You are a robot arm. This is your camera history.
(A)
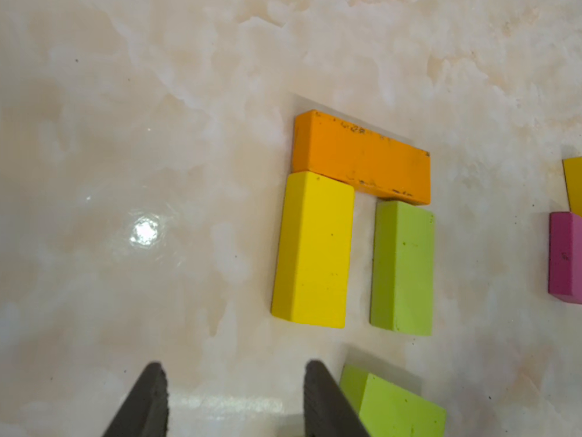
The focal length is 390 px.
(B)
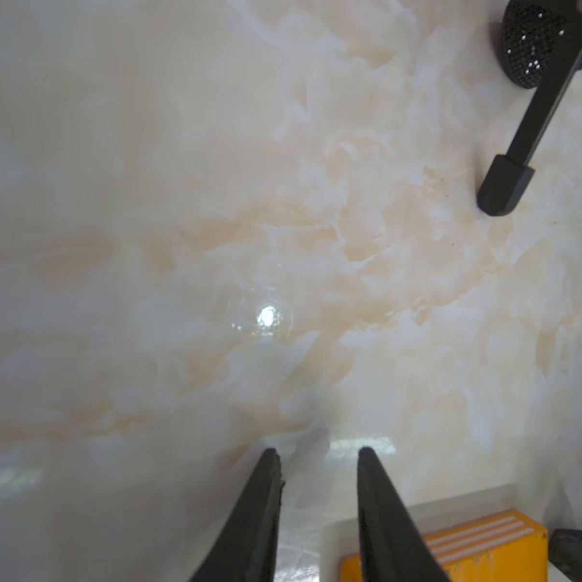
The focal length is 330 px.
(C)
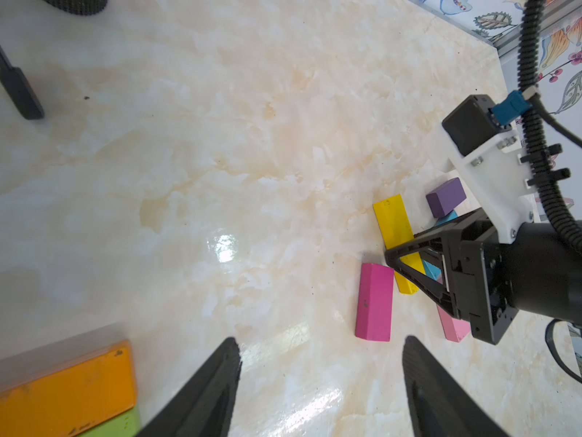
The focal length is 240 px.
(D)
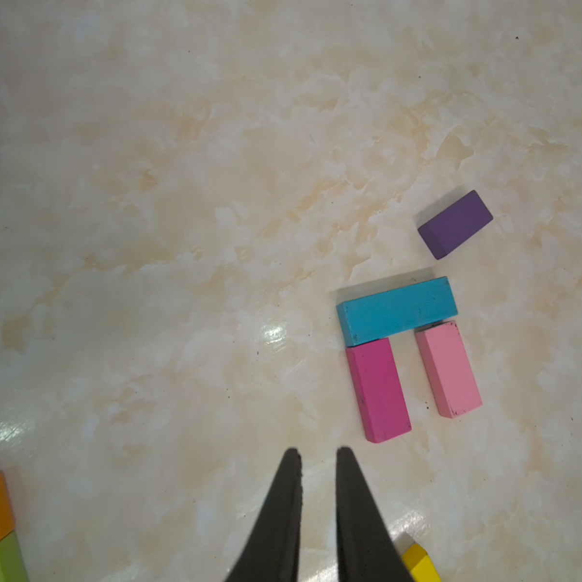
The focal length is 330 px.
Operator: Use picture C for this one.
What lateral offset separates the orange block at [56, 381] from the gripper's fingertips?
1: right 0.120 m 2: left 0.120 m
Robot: 2
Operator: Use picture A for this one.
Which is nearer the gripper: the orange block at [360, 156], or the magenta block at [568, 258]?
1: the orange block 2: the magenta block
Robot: 1
